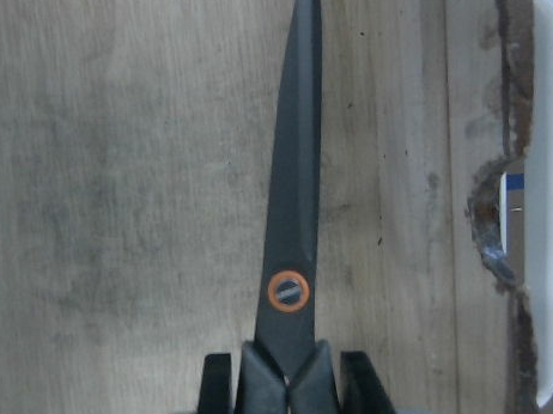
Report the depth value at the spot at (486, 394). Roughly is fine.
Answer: about 0.20m
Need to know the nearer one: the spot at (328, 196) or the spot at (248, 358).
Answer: the spot at (248, 358)
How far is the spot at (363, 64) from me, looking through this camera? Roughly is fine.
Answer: about 0.23m
